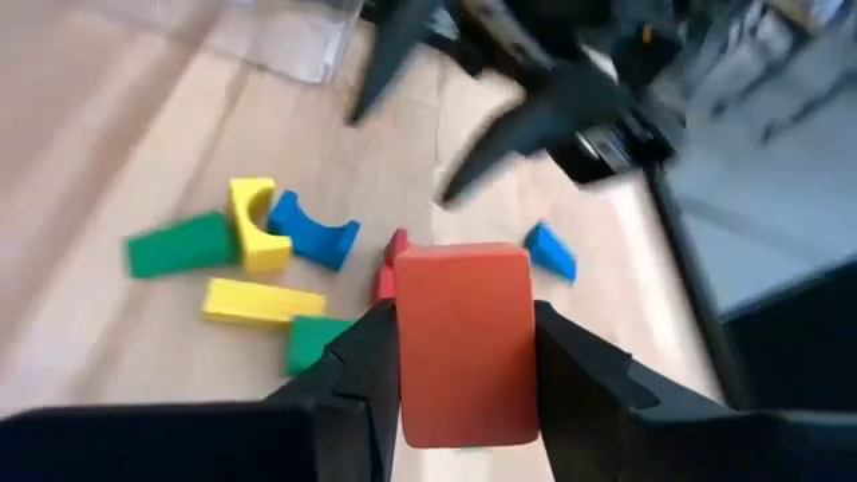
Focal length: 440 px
Printed on a clear overhead transparency and flipped over, which side of the orange-red block at column 466, row 340 would the long yellow brick at column 263, row 301 show up on, left or right? Answer: right
Facing the camera, which way do I nudge the small blue wedge at column 549, row 251 so it gets nearer the yellow arch at column 255, row 220, my right or left? Answer: right
To help someone find the small blue wedge at column 549, row 251, should I tell them to look left of the green wedge at column 180, row 247 in the image? Answer: no
For which would a laser rangefinder at the camera measure a shorter light flight time: the orange-red block at column 466, row 340 or the small blue wedge at column 549, row 251? Answer: the orange-red block
Sorting the image centre and the long yellow brick at column 263, row 301 by x ascending, which comes first, the object or the centre? Answer: the object
